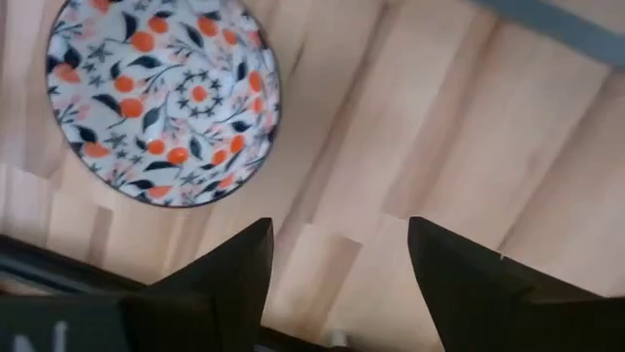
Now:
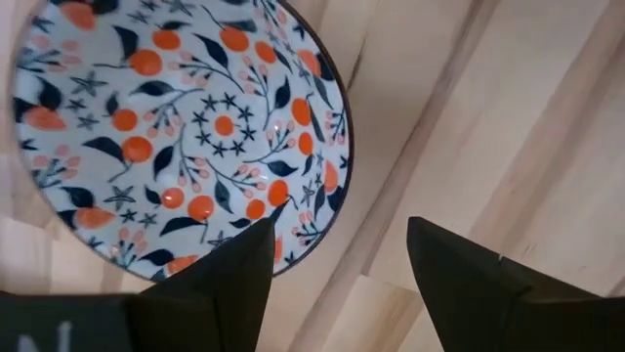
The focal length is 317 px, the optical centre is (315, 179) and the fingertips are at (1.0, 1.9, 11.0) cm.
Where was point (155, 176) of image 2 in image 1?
[144, 130]
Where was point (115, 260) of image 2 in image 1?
[109, 182]
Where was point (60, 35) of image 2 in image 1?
[84, 14]
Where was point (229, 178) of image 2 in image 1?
[201, 134]
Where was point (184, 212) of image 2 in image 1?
[164, 158]
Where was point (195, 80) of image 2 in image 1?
[179, 58]
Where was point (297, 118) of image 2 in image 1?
[253, 87]
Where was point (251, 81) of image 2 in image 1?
[221, 59]
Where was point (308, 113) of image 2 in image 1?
[260, 82]
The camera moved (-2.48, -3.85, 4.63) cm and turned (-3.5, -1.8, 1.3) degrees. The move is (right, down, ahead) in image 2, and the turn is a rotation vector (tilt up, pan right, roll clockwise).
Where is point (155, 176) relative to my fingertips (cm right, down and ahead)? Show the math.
In image 1: (144, 130)
Lens distortion: small
Corrected for the turn = (144, 130) rotated by (3.5, 1.8, -1.3) degrees = (154, 115)
Parallax in y = 115 − 176 = -61 px
Pixels from centre = 115 − 179 = -64 px
Depth = (focal length × move down − pixels from centre × move ahead) ÷ parallax = (317 × (-3.85) − (-64) × 4.63) ÷ (-61) = (-1220.45 − (-296.32)) ÷ (-61) = -924.13 ÷ (-61) = 15.1 cm
Right of the camera = (x − centre x) × depth ÷ focal length = (155 − 315) × 15.1 ÷ 317 = -7.6 cm
Down from the camera = (y − centre y) × depth ÷ focal length = (176 − 179) × 15.1 ÷ 317 = -0.1 cm
Offset = (right, down, depth) − fingertips = (-7.6, -0.1, 15.1) − (1.0, 1.9, 11.0) = (-8.6, -2.0, 4.1) cm
Is that point where the fingertips would close? no
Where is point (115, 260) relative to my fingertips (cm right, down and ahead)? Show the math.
In image 1: (109, 182)
Lens distortion: small
Corrected for the turn = (109, 182) rotated by (3.5, 1.8, -1.3) degrees = (123, 167)
Parallax in y = 167 − 260 = -93 px
Pixels from centre = 167 − 179 = -12 px
Depth = (focal length × move down − pixels from centre × move ahead) ÷ parallax = (317 × (-3.85) − (-12) × 4.63) ÷ (-93) = (-1220.45 − (-55.56)) ÷ (-93) = -1164.89 ÷ (-93) = 12.5 cm
Right of the camera = (x − centre x) × depth ÷ focal length = (115 − 315) × 12.5 ÷ 317 = -7.9 cm
Down from the camera = (y − centre y) × depth ÷ focal length = (260 − 179) × 12.5 ÷ 317 = 3.2 cm
Offset = (right, down, depth) − fingertips = (-7.9, 3.2, 12.5) − (1.0, 1.9, 11.0) = (-8.9, 1.3, 1.5) cm
Is that point where the fingertips would close? no
